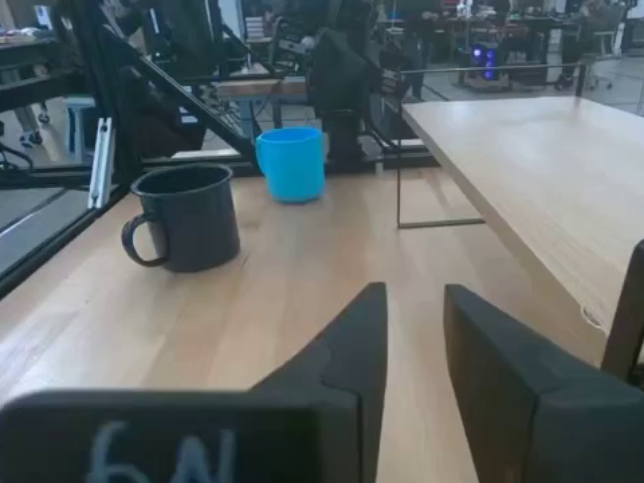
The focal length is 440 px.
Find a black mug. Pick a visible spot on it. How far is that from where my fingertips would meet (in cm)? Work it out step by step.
Where the fingertips would meet: pixel (411, 316), depth ~ 10.9 cm
Black mug: pixel (205, 235), depth ~ 44.9 cm
Forward = object depth - fingertip depth = 44.9 - 10.9 = 34.0 cm
Right of the fingertips ~ -17.9 cm
Down from the fingertips ~ -2.5 cm
Straight-line distance = sqrt(forward**2 + right**2 + down**2) = sqrt(34.0**2 + (-17.9)**2 + (-2.5)**2) = 38.5 cm
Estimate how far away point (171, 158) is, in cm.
76.8
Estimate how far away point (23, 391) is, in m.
0.304
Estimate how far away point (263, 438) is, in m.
0.036
